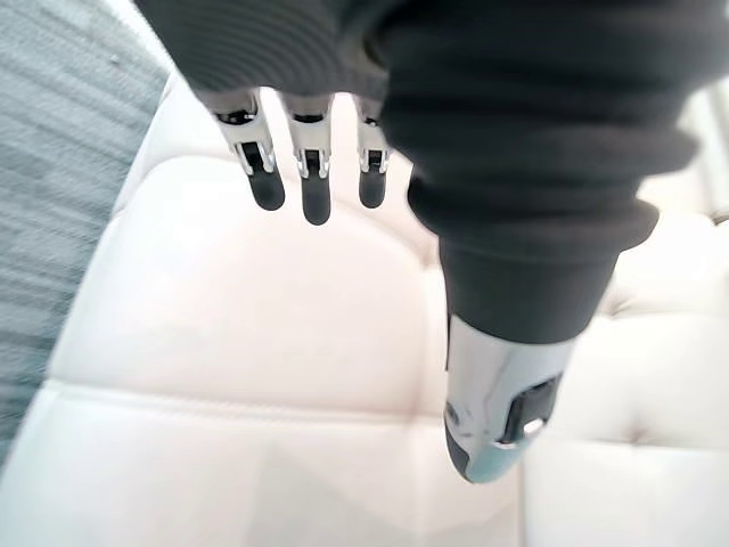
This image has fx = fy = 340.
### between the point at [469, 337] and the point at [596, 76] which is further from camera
The point at [469, 337] is further away.

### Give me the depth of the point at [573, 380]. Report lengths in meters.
I'd say 0.556 m.

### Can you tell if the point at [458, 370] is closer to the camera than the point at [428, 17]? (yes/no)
No.

